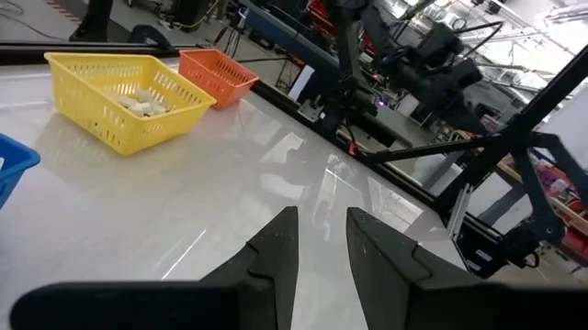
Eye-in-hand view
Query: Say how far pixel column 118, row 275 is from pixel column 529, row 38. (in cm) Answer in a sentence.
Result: Pixel column 118, row 275 and pixel column 529, row 38 sit about 441.2 centimetres from each other.
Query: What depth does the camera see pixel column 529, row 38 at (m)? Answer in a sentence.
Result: Looking through the camera, pixel column 529, row 38 is about 3.304 metres away.
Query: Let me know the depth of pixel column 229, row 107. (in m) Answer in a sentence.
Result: Pixel column 229, row 107 appears at a camera distance of 0.559 metres.
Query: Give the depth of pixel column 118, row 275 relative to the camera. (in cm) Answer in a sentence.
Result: Looking through the camera, pixel column 118, row 275 is about 20.9 centimetres away.
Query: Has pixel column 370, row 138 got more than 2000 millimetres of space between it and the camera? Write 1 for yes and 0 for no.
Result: 0
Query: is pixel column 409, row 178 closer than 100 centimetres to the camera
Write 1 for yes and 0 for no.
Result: 1
